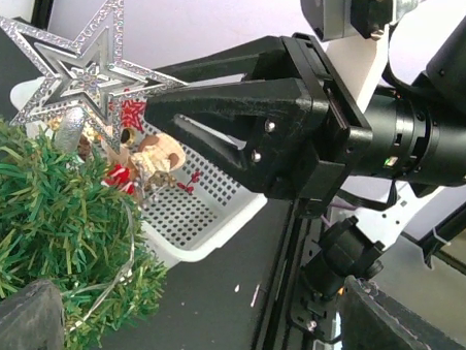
Aligning the TCP with the tree at (25, 232) requires a shift to the left.
The camera is separated from the tree at (25, 232) by 233 mm.
